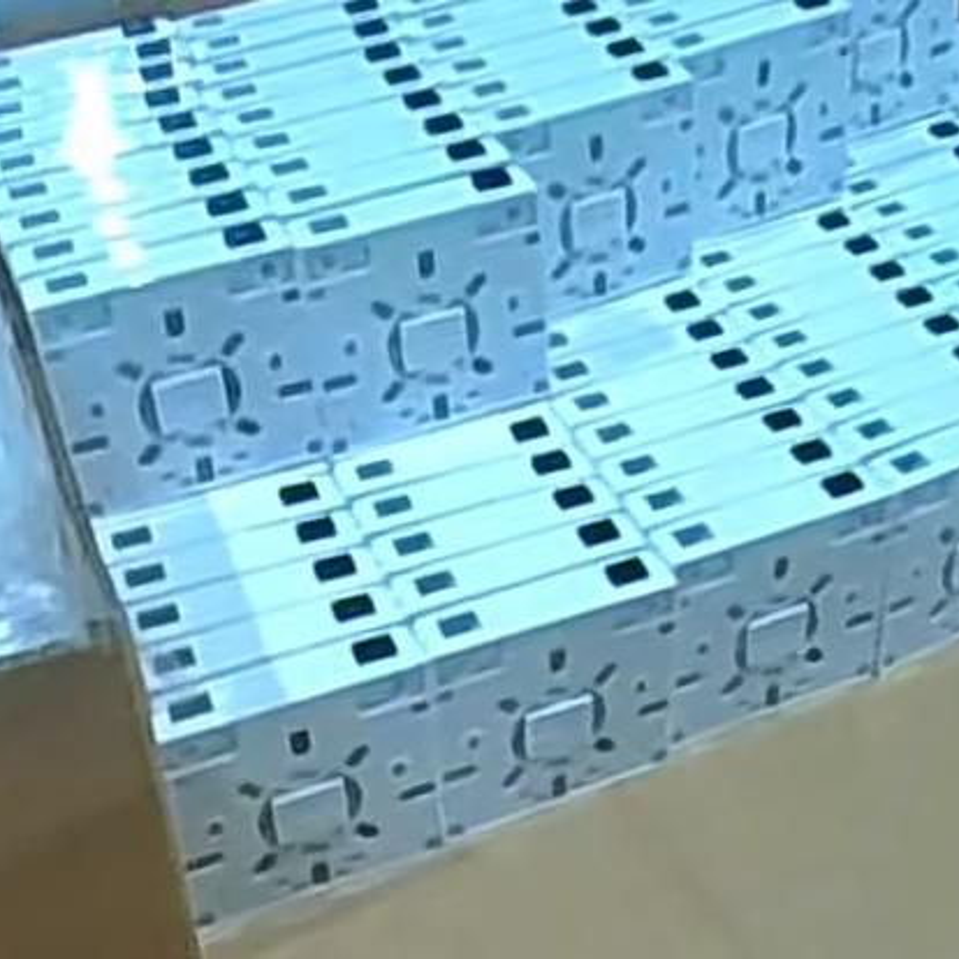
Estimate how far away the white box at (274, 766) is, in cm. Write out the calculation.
Edges: (170, 798), (429, 761)
True span ≈ 8.2 cm
Span in the image = √((429 − 170)² + (798 − 761)²) = 262 px
Focal length ≈ 1730 px
Distance from the camera = focal length × true span / span in the image = 1730 × 8.2 / 262 = 54.1 cm
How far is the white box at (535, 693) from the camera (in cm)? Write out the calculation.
Edges: (651, 554), (446, 836)
True span ≈ 11.6 cm
Span in the image = √((651 − 446)² + (836 − 554)²) = 349 px
Distance from the camera = focal length × true span / span in the image = 1730 × 11.6 / 349 = 57.5 cm
